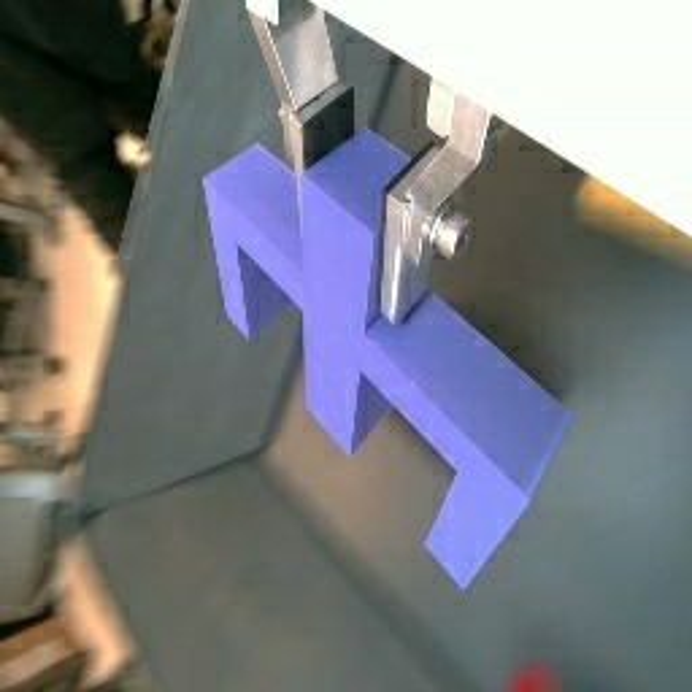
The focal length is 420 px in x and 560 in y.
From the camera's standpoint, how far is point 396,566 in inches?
17.50

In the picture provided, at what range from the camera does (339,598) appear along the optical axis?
45.5 cm

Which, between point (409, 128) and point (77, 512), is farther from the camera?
point (77, 512)

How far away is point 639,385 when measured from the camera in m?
0.335

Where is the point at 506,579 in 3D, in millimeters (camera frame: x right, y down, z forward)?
(155, 162, 385)

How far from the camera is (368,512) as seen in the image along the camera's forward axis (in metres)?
0.463

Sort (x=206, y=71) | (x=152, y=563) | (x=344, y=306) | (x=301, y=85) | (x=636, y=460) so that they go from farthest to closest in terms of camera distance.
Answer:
1. (x=152, y=563)
2. (x=206, y=71)
3. (x=636, y=460)
4. (x=344, y=306)
5. (x=301, y=85)

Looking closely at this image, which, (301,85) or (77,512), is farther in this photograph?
(77,512)

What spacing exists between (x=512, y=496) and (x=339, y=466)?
370 mm

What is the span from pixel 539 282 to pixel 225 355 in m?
0.344

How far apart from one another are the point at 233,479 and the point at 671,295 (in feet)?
1.554

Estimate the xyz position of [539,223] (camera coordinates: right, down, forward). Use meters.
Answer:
(0.181, -0.083, 0.377)

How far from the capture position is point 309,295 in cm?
16.0

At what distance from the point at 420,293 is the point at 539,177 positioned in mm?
303

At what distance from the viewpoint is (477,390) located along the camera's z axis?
138 mm

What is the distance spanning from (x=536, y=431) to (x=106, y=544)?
52.6 centimetres

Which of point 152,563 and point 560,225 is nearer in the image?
point 560,225

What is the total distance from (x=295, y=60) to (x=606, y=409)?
0.341m

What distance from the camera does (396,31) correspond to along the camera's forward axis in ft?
0.264

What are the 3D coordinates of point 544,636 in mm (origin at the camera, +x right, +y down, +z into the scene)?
(181, 192, 367)

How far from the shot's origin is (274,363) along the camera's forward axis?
20.23 inches

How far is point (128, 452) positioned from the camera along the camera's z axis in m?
0.516

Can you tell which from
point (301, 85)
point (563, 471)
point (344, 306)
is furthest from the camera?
point (563, 471)
